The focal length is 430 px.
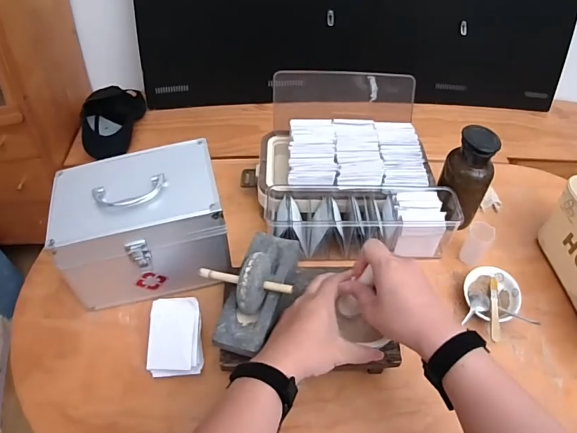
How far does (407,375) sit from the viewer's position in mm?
545

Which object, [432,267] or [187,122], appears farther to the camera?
[187,122]

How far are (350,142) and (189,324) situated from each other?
1.241 feet

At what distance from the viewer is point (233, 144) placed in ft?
3.849

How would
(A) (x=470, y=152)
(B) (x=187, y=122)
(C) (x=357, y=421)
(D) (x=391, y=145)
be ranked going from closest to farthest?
(C) (x=357, y=421) → (A) (x=470, y=152) → (D) (x=391, y=145) → (B) (x=187, y=122)

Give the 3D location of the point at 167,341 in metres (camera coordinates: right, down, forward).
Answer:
(-0.157, 0.159, 0.523)

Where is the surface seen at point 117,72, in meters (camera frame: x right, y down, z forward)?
(-0.531, -0.444, 1.202)

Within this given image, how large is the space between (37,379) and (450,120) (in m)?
1.348

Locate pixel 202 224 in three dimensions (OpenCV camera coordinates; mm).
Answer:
(-107, 10, 528)

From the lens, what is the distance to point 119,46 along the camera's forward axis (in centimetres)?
114.2

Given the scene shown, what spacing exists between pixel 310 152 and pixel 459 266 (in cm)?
30.3

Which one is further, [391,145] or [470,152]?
[391,145]

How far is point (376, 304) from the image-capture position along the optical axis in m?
0.427

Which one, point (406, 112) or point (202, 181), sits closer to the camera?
point (202, 181)

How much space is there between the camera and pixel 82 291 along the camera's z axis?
0.559 metres

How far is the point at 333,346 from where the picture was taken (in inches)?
17.51

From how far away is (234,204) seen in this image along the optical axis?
75.9cm

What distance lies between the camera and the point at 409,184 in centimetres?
65.3

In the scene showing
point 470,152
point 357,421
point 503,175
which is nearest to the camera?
point 357,421

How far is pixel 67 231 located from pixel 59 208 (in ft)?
0.165

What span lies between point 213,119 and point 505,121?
41.57 inches

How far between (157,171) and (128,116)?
0.819 m

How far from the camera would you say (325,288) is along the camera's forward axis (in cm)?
49.0
